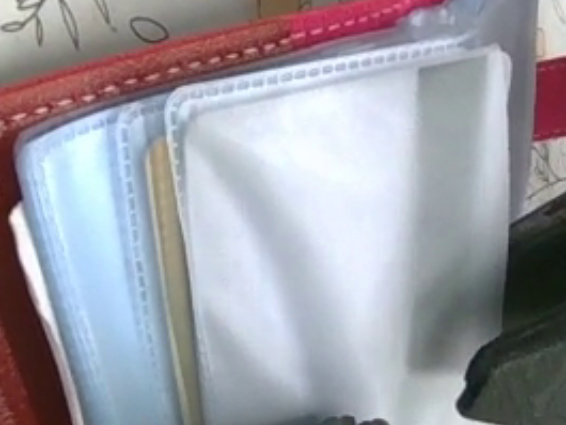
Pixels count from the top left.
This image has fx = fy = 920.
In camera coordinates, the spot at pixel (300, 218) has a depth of 128 millimetres.
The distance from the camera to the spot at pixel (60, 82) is 110 millimetres.
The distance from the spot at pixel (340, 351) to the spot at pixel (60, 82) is 57 millimetres.
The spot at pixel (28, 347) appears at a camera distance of 111 millimetres.
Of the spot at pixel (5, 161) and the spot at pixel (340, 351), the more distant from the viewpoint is the spot at pixel (340, 351).
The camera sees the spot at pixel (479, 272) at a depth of 147 millimetres.
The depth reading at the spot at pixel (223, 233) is 121 millimetres.
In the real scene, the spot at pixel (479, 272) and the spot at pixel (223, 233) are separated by 47 millimetres, point to point.
